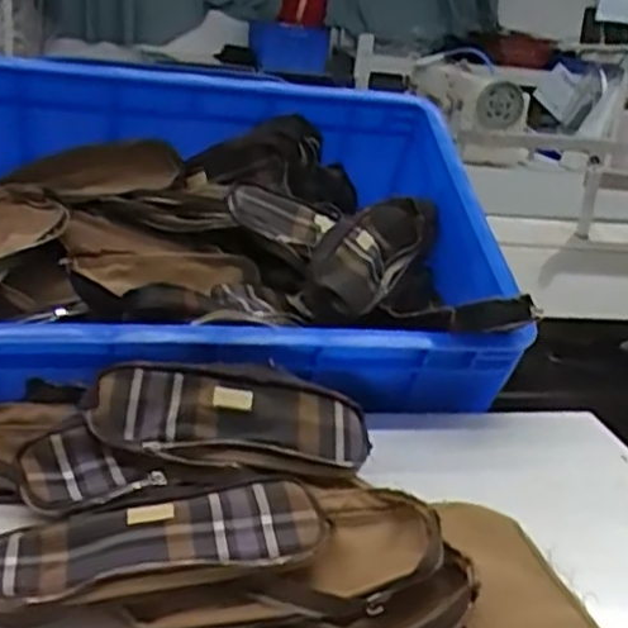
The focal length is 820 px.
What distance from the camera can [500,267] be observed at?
75.8 cm

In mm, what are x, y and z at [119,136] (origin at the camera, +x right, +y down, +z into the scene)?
(-202, -185, 862)

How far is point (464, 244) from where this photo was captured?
0.77 metres

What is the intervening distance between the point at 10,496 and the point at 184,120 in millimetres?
460

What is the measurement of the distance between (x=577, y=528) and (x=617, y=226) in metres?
0.67

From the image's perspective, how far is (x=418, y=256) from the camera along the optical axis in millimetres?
805

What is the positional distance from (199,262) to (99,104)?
20.0 cm

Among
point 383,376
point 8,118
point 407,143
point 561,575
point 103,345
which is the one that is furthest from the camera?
point 407,143

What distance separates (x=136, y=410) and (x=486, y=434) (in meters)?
0.29

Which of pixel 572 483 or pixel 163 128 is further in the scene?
pixel 163 128

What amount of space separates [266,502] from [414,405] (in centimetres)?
26.1

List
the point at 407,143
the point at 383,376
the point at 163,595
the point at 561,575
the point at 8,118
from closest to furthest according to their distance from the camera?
the point at 163,595, the point at 561,575, the point at 383,376, the point at 8,118, the point at 407,143

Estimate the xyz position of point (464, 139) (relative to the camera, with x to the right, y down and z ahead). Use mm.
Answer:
(269, -312, 1485)

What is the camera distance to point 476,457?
0.63 meters

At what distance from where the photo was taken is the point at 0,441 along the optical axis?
54.6 cm

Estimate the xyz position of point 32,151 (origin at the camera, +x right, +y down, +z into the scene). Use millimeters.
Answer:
(-290, -168, 852)

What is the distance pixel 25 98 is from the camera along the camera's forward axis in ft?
2.60

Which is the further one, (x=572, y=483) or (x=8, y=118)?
(x=8, y=118)

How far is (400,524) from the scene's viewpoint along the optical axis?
48.7cm

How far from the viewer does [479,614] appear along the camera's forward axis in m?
0.44

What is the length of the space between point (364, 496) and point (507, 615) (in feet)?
0.34

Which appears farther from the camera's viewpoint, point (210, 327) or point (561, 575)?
point (210, 327)

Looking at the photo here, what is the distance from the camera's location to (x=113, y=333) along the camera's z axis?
1.936ft
